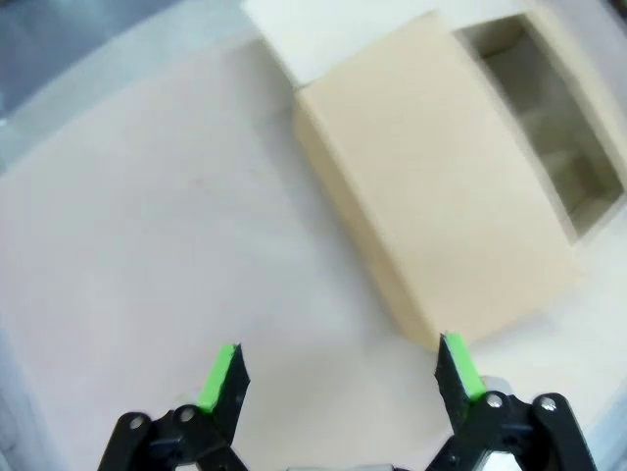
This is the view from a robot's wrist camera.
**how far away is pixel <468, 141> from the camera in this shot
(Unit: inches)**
9.0 inches

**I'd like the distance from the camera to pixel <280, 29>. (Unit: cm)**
28.8 centimeters

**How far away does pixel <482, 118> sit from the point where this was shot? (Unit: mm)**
223 millimeters

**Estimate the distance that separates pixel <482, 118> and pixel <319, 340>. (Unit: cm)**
25.1 centimeters

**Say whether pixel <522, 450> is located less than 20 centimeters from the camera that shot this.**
yes

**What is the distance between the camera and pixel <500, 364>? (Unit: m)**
0.241 meters

